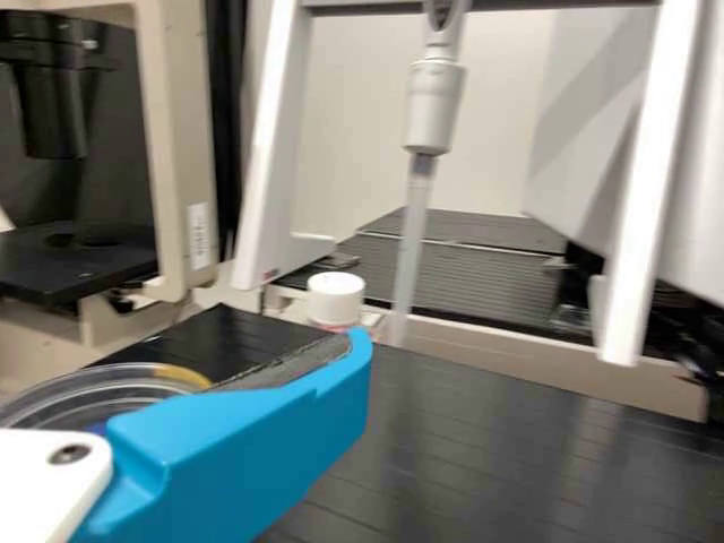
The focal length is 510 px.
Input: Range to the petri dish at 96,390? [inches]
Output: Approximately 9.5 inches.
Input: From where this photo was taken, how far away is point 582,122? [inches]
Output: It's 19.7 inches away.
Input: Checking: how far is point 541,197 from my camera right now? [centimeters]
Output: Estimated at 60.5 centimeters.
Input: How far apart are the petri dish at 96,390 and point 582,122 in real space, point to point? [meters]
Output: Close to 0.471 meters.
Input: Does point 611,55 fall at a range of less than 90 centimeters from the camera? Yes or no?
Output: Yes.
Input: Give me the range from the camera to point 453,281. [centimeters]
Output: 53.9 centimeters from the camera.
